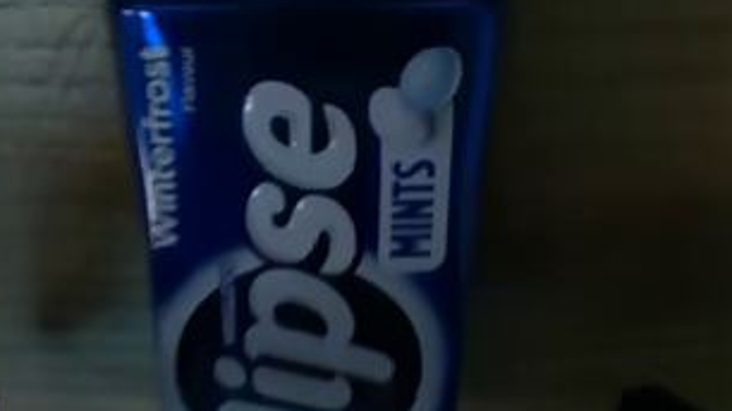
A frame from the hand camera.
Camera distance of the point at [491, 268] in cm? Answer: 11.1
The point at [331, 115] is it farther from camera than the point at [606, 240]? Answer: No.
From this vantage point, how far off is the point at [486, 213] in cm? Answer: 10.8
Next, the distance between the point at [491, 268] and the point at [663, 199]. Report lengths in cm. Answer: 2.5
what is distance between the point at [606, 240] and the point at [331, 115]
Report lengths in cm. Answer: 5.3
How far are the point at [482, 330] and the point at [34, 149] from each other in cm? Answer: 6.7
how far away is the point at [482, 330] from the camera in this shot
Report lengths in cm. Answer: 11.5
Tell me the distance from the viewpoint to the point at [663, 199]. Report lengths in cm. Answer: 10.9
